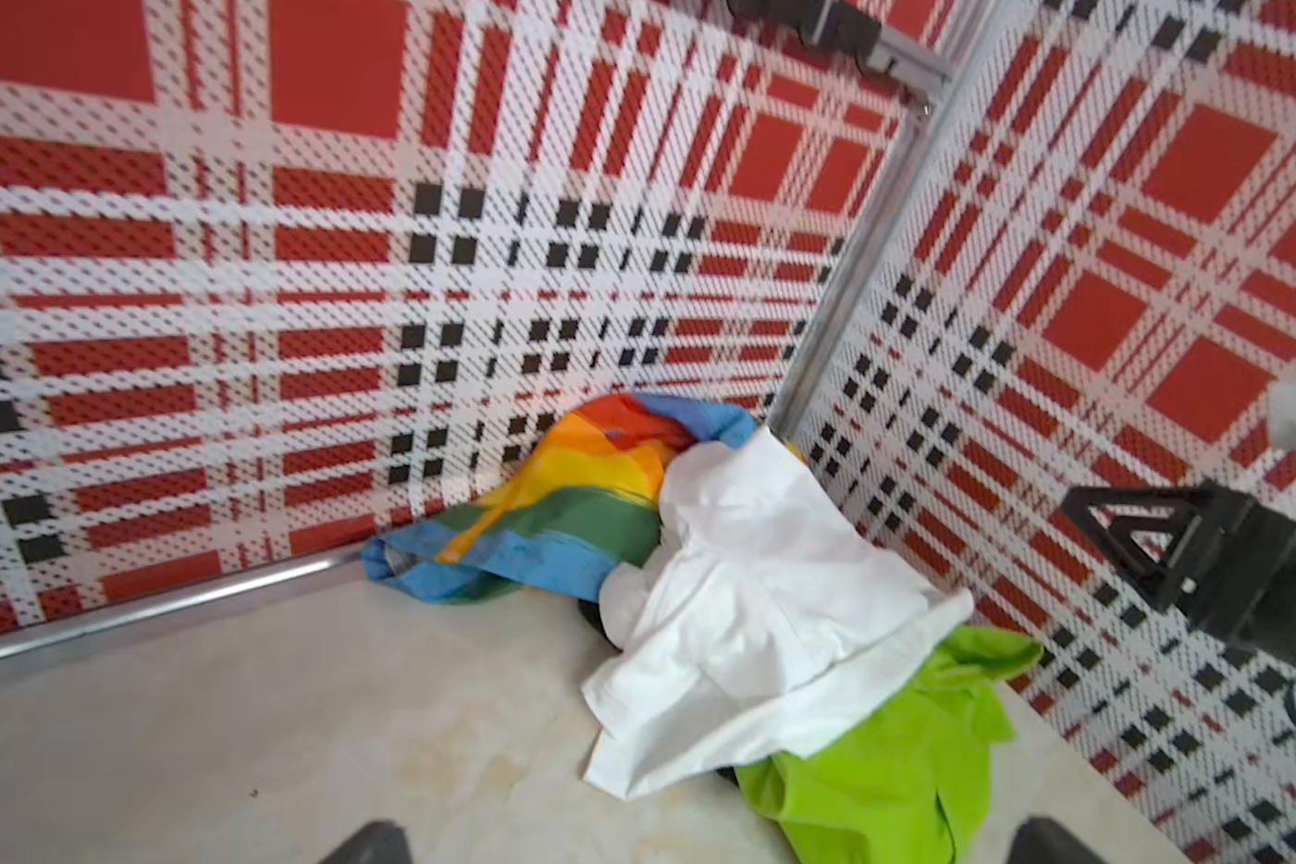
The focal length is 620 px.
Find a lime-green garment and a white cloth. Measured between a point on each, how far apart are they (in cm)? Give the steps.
Lime-green garment: at (877, 806), depth ≈ 41.4 cm
White cloth: at (772, 625), depth ≈ 45.3 cm
Difference in the image plane ≈ 12.4 cm
Depth difference = 45.3 − 41.4 = 3.9 cm
Total distance = √(difference in the image plane² + depth difference²) = √(12.4² + 3.9²) = 13.0 cm
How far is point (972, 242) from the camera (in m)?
0.677
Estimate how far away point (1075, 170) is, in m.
0.600
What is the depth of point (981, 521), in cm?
73.0
